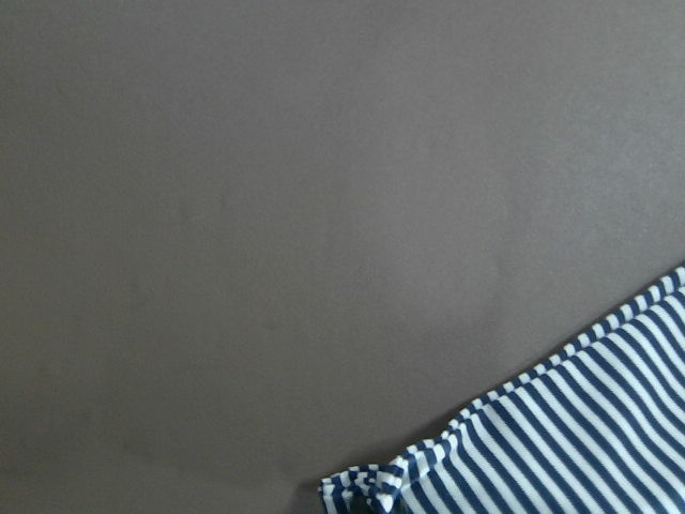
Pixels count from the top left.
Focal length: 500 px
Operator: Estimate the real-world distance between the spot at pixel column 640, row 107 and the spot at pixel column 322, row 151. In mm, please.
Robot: Straight line: 119 mm.
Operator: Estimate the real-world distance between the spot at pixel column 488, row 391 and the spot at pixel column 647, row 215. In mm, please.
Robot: Straight line: 86 mm.
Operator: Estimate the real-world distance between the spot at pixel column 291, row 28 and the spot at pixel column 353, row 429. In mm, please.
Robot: Straight line: 144 mm.
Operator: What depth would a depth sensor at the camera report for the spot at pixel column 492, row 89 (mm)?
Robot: Its depth is about 183 mm.
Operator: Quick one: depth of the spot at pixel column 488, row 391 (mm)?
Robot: Looks like 170 mm.
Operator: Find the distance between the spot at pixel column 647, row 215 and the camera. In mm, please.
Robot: It's about 180 mm away.
